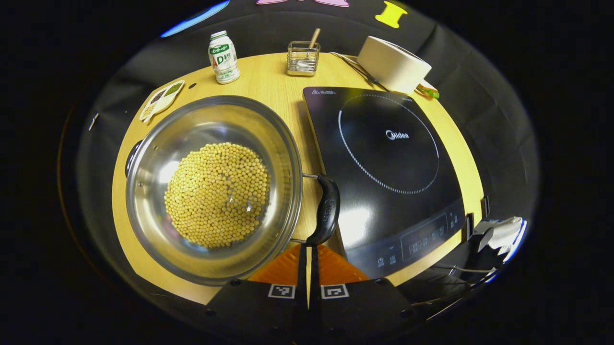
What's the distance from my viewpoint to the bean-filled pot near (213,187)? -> 19.9 cm, roughly.
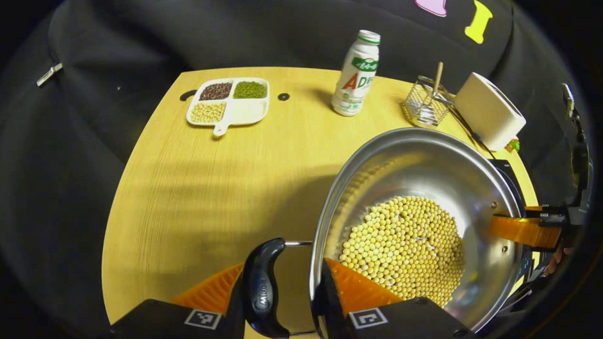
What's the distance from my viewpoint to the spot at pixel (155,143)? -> 31.5 cm, roughly.
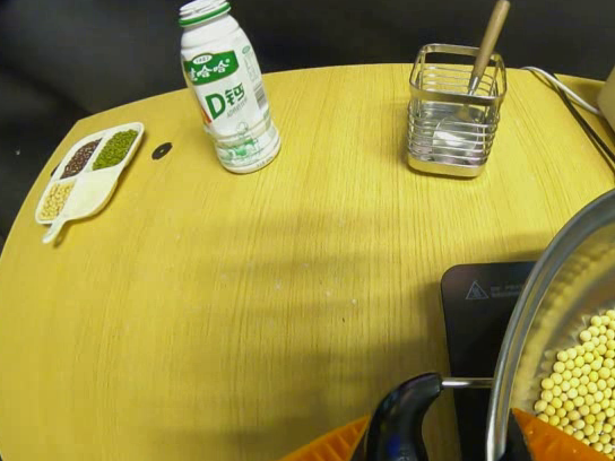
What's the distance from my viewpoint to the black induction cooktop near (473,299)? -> 18.3 cm, roughly.
